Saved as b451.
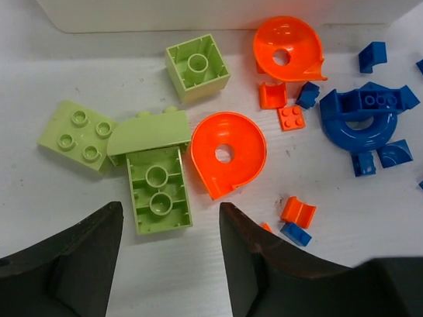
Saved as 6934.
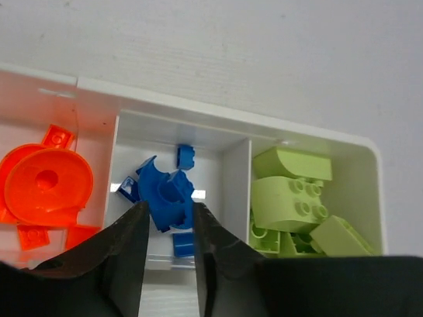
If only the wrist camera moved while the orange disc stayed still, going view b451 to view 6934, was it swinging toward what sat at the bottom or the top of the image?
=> the top
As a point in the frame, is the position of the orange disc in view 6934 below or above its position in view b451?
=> below
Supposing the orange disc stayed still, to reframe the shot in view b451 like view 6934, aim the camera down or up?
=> up
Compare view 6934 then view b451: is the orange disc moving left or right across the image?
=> right
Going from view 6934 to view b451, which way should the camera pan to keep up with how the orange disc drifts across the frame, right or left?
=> right
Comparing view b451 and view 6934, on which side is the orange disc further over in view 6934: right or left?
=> left
